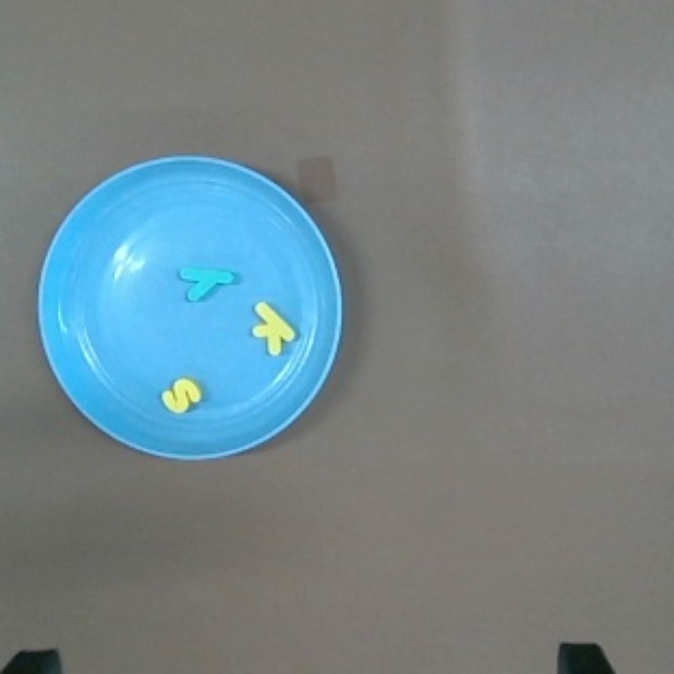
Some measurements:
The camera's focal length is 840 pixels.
estimated depth of the blue plate at (191, 288) = 0.562 metres.
width across the blue plate at (191, 288) = 0.196 metres.
